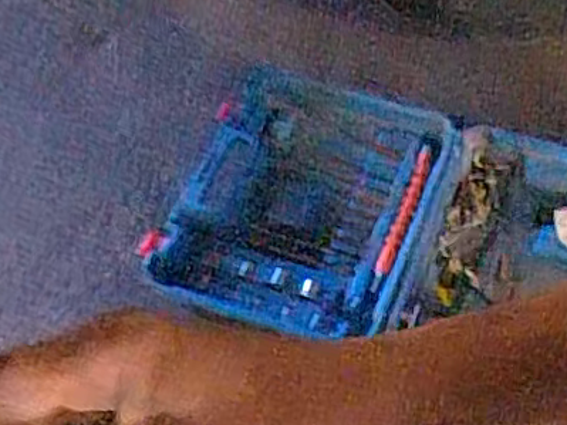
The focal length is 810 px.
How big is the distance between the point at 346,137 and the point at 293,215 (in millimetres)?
103

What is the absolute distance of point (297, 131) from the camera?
882mm

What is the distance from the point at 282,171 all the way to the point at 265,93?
8.9cm

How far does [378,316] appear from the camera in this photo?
0.792 m

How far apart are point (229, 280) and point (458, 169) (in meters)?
0.262

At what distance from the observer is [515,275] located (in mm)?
795

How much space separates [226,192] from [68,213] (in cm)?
16.1

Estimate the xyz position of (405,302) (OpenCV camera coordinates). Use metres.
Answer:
(0.118, 0.086, 0.769)

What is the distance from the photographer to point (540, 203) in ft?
2.717

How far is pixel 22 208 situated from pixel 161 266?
171 mm

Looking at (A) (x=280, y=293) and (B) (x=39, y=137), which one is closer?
(A) (x=280, y=293)

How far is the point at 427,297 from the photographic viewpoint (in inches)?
30.48

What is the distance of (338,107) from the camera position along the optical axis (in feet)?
2.884

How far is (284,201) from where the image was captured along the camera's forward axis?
33.84 inches

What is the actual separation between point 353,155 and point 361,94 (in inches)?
2.89

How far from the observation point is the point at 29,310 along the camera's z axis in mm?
864

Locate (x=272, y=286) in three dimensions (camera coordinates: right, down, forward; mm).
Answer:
(-9, 73, 815)

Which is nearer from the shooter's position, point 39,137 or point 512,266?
point 512,266

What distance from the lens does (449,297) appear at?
77.8 cm

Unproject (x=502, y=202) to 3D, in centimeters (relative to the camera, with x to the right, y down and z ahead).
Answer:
(23.1, -1.0, 83.5)

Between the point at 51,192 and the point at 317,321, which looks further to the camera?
the point at 51,192
